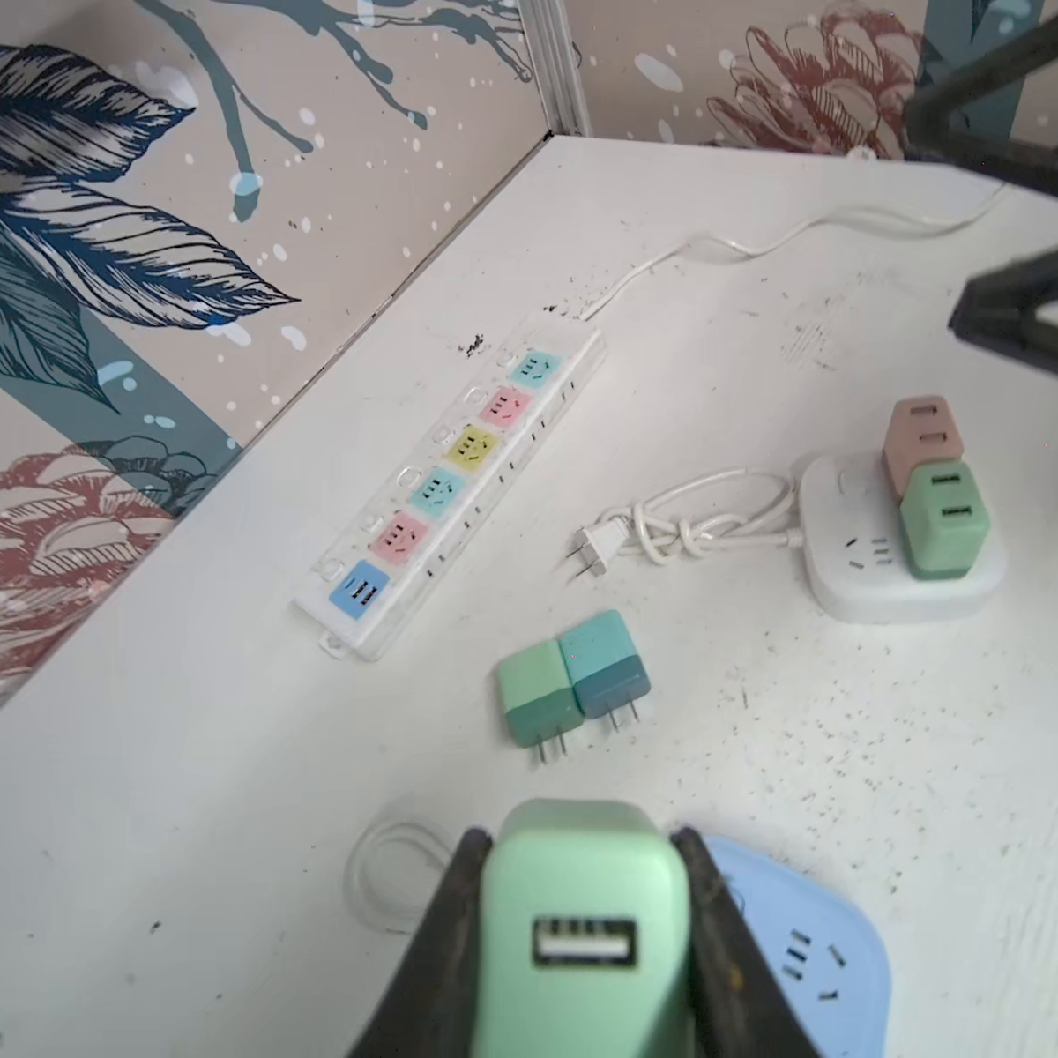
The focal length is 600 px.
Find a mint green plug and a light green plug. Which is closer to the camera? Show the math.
Mint green plug: pixel (944, 516), depth ≈ 28.4 cm
Light green plug: pixel (585, 879), depth ≈ 7.3 cm
Comparison: 7.3 < 28.4
Closer: light green plug
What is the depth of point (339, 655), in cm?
41.7
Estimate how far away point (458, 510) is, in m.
0.425
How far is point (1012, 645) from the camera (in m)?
0.316
